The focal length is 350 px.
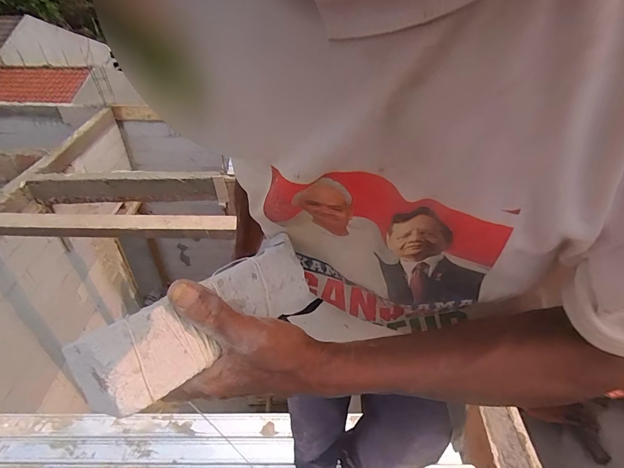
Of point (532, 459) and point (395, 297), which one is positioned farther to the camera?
point (532, 459)

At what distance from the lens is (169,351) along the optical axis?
0.241m

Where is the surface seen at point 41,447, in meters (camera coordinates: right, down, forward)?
(-0.911, 0.720, 1.142)

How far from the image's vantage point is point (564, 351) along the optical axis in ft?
0.863

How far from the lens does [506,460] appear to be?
1.235 m

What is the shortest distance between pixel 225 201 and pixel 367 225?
8.310 feet

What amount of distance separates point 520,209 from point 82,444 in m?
1.488

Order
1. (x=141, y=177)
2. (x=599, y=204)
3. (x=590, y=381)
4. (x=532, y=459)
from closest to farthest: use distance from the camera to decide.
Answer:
(x=599, y=204) < (x=590, y=381) < (x=532, y=459) < (x=141, y=177)

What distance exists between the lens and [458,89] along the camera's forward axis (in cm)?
16.3

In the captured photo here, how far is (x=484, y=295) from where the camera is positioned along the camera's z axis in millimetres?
327

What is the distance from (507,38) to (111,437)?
1478mm

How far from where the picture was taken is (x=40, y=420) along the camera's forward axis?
3.989 feet

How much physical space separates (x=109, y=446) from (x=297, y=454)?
65.3 cm

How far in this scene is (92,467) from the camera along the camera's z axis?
1.092 m

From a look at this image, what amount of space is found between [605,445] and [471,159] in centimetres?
222.5

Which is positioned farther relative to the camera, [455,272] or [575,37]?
[455,272]

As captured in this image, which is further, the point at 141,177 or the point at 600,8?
the point at 141,177

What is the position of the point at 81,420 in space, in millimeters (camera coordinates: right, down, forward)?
(-813, 656, 1196)

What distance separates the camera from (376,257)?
309 mm

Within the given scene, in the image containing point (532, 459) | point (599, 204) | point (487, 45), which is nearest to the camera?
point (487, 45)

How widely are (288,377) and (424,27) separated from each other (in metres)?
0.238

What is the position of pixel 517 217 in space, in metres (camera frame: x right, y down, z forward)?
(0.112, -0.009, 0.196)

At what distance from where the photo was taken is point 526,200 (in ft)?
0.609
